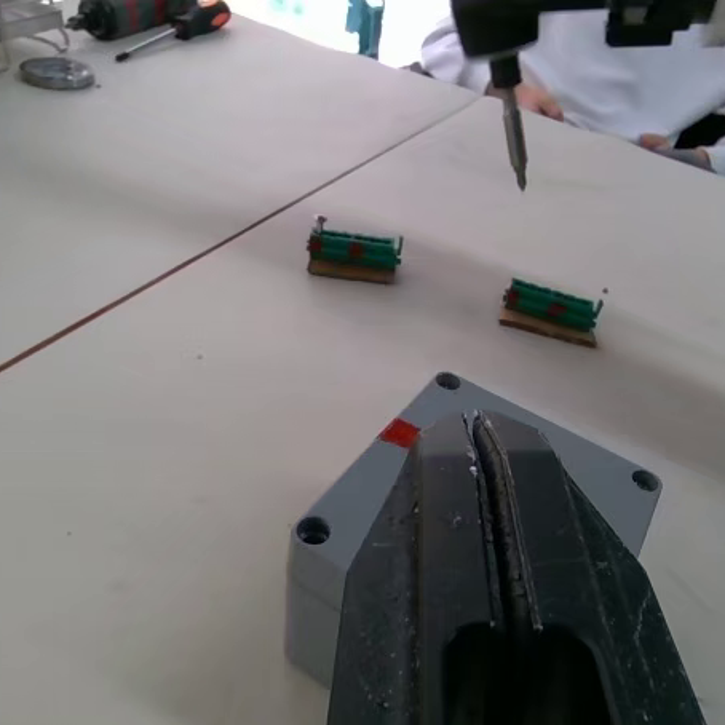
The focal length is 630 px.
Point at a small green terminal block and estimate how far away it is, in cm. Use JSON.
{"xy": [340, 254], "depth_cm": 32.9}
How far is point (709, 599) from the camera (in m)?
0.214
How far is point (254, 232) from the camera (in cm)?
35.2
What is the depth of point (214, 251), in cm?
32.9
